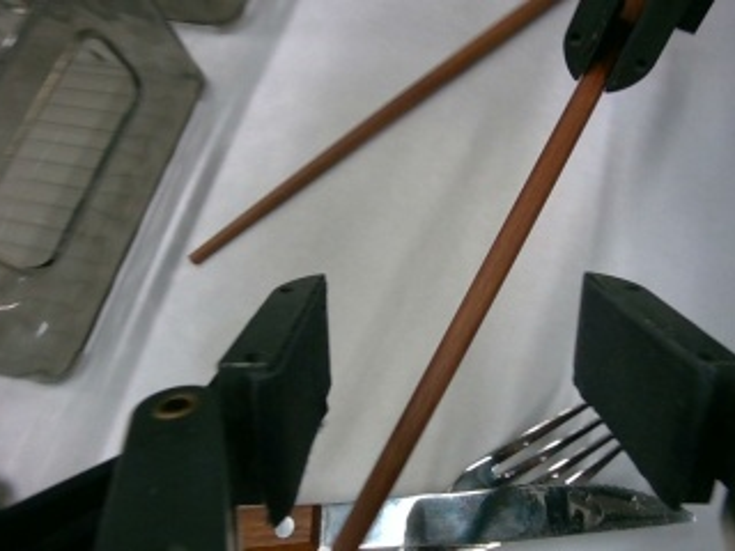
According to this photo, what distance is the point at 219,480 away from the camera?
5.6 centimetres

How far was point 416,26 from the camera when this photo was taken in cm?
23.0

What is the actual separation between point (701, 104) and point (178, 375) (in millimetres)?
227

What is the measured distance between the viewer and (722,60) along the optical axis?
189mm

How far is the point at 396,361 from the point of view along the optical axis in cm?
17.5

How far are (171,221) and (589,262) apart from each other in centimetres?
16.8

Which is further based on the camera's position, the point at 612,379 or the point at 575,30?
the point at 575,30

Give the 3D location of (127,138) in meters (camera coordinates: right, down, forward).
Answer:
(-0.092, -0.053, 0.201)

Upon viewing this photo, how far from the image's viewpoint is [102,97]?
187mm

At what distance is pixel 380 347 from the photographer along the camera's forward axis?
0.178 m

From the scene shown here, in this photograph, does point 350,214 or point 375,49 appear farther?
point 375,49

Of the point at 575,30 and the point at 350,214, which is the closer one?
the point at 575,30

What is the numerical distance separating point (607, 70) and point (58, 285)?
0.624 ft

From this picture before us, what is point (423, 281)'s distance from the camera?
0.183m

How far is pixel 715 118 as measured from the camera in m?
0.181

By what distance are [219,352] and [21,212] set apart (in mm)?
77

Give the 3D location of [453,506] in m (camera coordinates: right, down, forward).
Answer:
(0.026, 0.069, 0.147)
